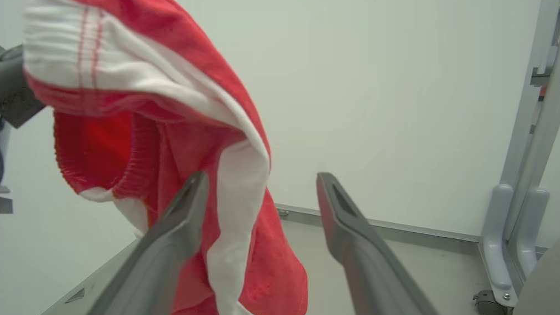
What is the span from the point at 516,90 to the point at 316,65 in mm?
421

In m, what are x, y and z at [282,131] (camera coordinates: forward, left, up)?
(0.818, -0.006, 0.075)

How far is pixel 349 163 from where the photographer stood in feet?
2.568

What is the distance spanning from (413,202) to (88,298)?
908mm

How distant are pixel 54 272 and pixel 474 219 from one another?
103.2 centimetres

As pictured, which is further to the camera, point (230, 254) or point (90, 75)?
point (230, 254)

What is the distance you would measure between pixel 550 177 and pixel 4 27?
117.5 cm

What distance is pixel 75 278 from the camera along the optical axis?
631 mm

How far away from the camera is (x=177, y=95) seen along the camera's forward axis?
0.085 meters

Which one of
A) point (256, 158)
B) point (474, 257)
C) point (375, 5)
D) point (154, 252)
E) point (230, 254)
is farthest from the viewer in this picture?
point (474, 257)

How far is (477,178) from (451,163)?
6.6 centimetres

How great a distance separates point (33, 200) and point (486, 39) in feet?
3.304

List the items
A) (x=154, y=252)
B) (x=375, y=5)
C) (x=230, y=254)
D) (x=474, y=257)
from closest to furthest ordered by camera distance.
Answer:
(x=154, y=252), (x=230, y=254), (x=375, y=5), (x=474, y=257)

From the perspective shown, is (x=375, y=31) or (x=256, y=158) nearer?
(x=256, y=158)

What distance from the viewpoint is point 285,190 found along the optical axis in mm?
894

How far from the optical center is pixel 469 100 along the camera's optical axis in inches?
24.74

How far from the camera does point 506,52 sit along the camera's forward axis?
57.4 cm

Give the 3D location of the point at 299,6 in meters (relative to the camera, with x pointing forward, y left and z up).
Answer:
(0.668, -0.047, 0.367)

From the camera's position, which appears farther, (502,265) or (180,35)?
(502,265)

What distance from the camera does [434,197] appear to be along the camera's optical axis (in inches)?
29.00

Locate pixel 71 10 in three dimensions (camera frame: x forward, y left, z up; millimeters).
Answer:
(68, 57, 40)

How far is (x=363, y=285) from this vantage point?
0.228 ft

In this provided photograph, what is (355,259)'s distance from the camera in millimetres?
76
